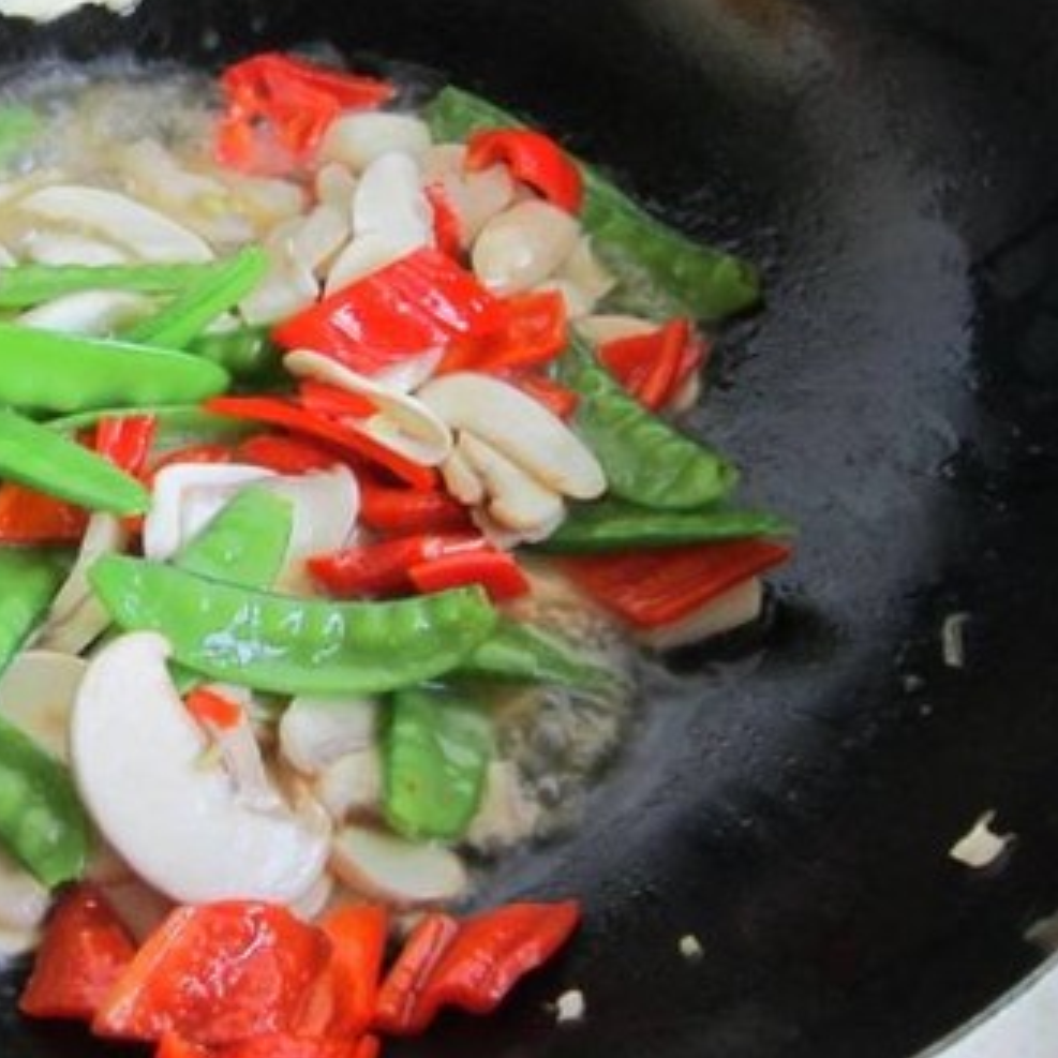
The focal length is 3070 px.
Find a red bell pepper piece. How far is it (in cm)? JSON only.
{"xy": [217, 975], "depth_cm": 44.4}
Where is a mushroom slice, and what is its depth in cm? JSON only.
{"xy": [178, 789], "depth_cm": 46.2}
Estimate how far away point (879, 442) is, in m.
0.508
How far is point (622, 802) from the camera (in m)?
0.483
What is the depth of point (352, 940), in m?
0.454
